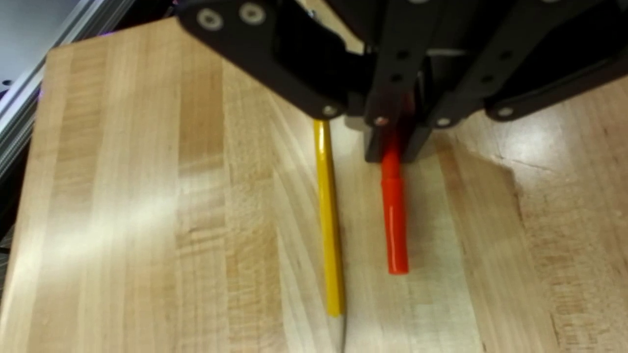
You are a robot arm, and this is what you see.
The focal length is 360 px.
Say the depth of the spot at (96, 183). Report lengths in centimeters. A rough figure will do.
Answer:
19 centimetres
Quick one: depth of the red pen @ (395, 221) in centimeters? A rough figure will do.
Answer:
14 centimetres
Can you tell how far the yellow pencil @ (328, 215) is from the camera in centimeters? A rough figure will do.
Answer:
15 centimetres
